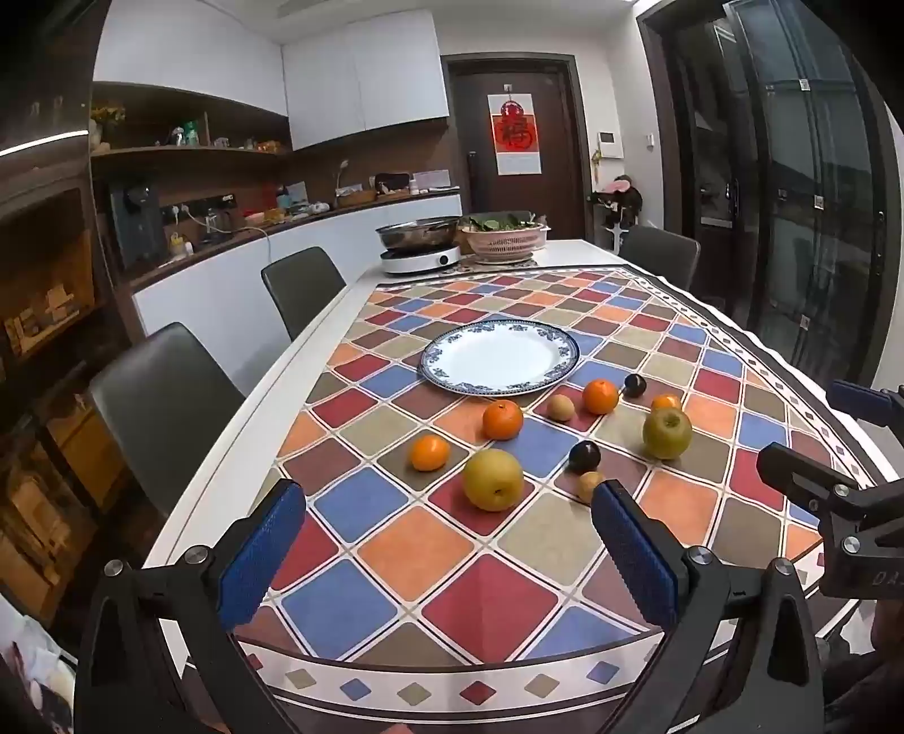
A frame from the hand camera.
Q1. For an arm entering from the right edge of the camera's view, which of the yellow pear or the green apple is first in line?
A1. the green apple

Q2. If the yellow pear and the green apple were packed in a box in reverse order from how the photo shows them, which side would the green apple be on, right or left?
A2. left

